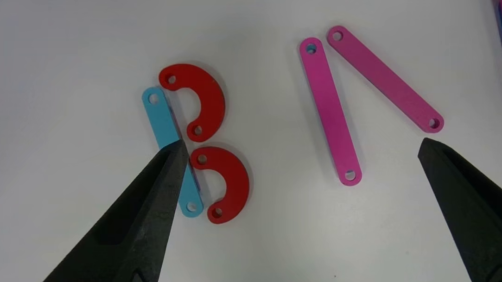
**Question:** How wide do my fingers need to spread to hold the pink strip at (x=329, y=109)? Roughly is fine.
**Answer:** 2 centimeters

